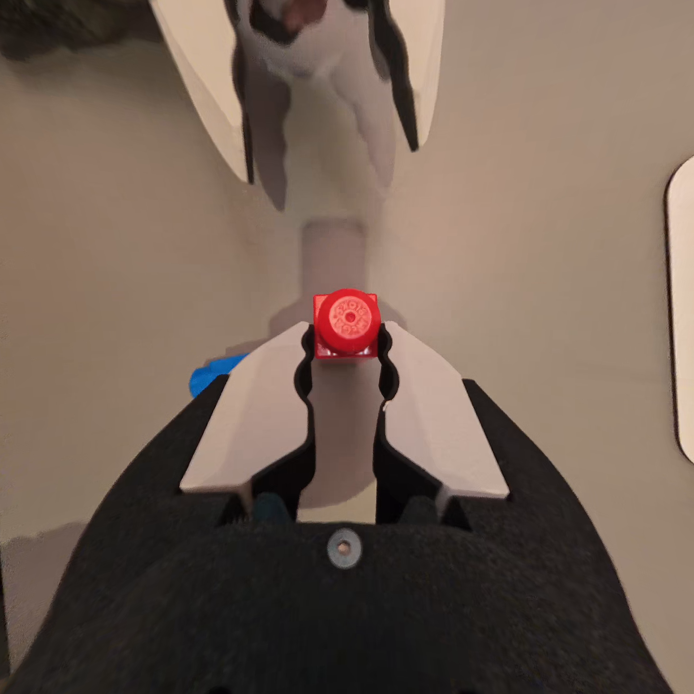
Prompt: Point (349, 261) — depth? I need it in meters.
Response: 0.216 m

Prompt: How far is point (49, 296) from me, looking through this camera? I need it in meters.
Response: 0.221 m

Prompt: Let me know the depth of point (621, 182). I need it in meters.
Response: 0.209 m

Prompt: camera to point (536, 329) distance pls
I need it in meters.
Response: 0.214 m

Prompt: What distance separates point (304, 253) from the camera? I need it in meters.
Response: 0.216 m

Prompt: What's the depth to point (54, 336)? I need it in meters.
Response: 0.222 m

